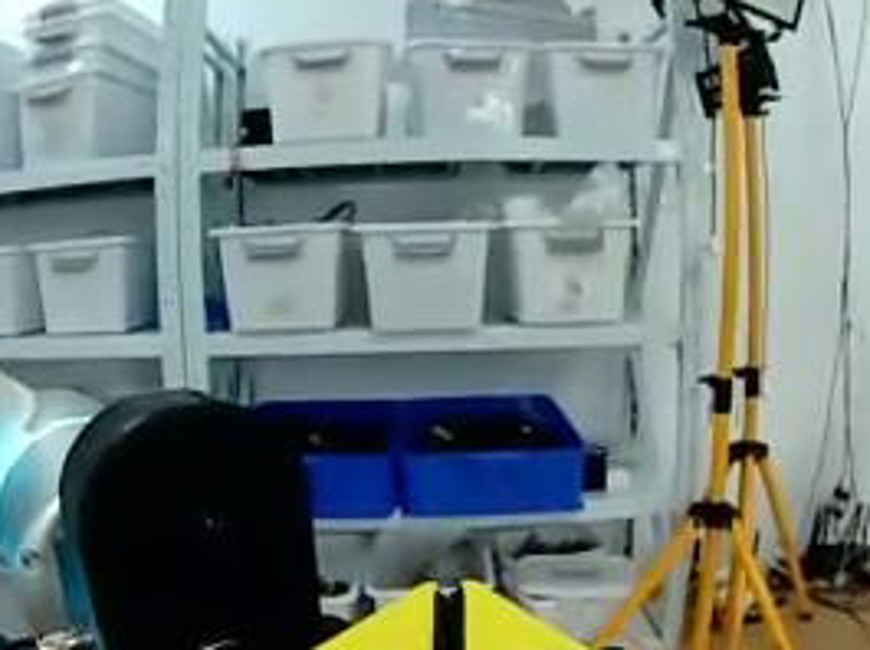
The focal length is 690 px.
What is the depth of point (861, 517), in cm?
221.1
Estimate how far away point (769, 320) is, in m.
2.13
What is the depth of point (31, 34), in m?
1.39
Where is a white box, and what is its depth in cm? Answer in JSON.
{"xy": [421, 270], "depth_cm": 144.4}
